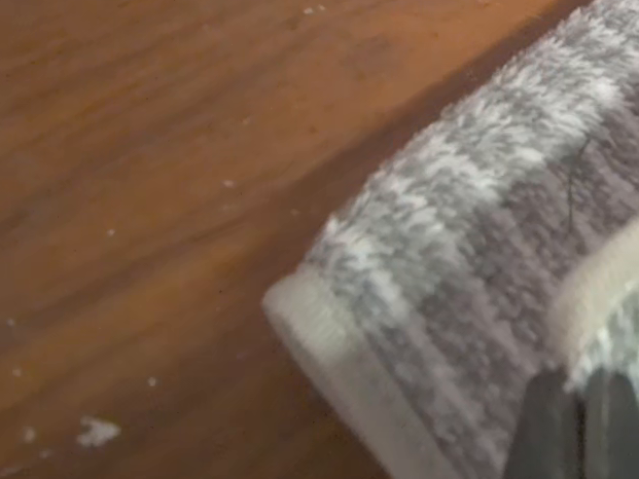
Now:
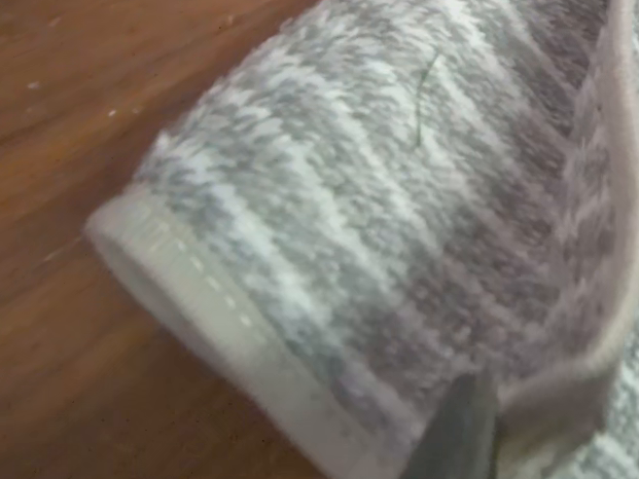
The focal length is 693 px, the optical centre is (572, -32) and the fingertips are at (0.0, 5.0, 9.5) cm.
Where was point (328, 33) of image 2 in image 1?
[483, 122]
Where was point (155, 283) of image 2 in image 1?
[318, 366]
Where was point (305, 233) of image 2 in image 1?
[456, 324]
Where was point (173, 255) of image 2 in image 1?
[333, 340]
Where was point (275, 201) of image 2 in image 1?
[428, 290]
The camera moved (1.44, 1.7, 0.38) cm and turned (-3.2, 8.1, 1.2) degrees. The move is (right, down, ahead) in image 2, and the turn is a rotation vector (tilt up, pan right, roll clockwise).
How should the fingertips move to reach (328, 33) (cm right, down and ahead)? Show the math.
Same point in image 1: (483, 122)
Lens distortion: small, but non-square pixels can throw off triangulation
Estimated depth ≈ 15.8 cm
Right of the camera = (x − centre x) × depth ÷ focal length = (328 − 572) × 15.8 ÷ 693 = -5.6 cm
Down from the camera = (y − centre y) × depth ÷ focal length = (33 − (-32)) × 15.8 ÷ 693 = 1.5 cm
From the fingertips = (right, down, depth) − fingertips = (-5.6, 1.5, 15.8) − (0.0, 5.0, 9.5) = (-5.6, -3.5, 6.3) cm
Between the fingers? no
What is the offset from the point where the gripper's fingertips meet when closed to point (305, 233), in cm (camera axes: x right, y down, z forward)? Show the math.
Same point in image 1: (456, 324)
Lens distortion: small, but non-square pixels can throw off triangulation
Estimated depth ≈ 13.3 cm
Right of the camera ≈ -5.1 cm
Down from the camera ≈ 4.8 cm
From the fingertips = (right, down, depth) − fingertips = (-5.1, 4.8, 13.3) − (0.0, 5.0, 9.5) = (-5.1, -0.2, 3.8) cm
Between the fingers? no
